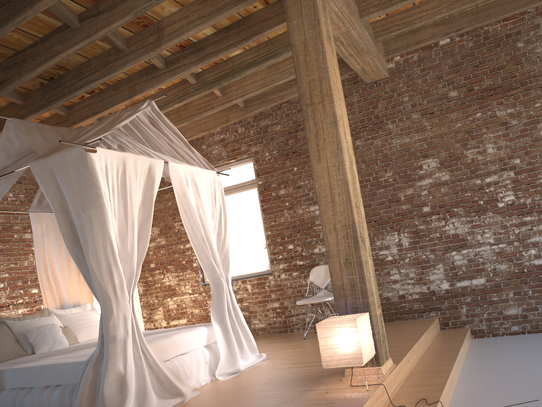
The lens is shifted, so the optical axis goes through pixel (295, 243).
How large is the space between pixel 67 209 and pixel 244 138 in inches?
146

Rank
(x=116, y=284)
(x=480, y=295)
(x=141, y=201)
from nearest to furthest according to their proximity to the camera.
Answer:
(x=116, y=284)
(x=141, y=201)
(x=480, y=295)

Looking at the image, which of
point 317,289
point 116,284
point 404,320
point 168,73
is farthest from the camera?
point 317,289

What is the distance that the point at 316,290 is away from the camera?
636 cm

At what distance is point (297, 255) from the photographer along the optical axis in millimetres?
6678

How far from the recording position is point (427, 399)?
3312 mm

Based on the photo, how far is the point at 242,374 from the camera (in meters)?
4.44

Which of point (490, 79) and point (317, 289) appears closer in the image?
point (490, 79)

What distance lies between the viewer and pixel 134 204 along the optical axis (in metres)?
3.84

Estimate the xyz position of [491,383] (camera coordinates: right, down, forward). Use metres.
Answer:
(1.64, 1.16, 3.88)

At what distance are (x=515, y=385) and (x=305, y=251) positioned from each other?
3469 millimetres

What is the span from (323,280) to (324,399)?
3204 millimetres

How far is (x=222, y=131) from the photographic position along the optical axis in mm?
7163

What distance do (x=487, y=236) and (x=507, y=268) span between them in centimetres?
45

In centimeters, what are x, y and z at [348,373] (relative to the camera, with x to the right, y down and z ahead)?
(43, 101, 362)

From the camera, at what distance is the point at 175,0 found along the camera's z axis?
14.3 ft

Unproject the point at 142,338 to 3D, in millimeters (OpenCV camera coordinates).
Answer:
(-1194, 749, 3687)

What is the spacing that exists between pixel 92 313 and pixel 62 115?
2556 mm

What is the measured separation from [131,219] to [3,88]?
2.32 meters

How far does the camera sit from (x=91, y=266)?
3.54 meters

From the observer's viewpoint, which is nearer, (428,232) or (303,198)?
(428,232)

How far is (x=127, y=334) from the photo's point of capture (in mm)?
3523

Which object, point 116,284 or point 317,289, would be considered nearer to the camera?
point 116,284
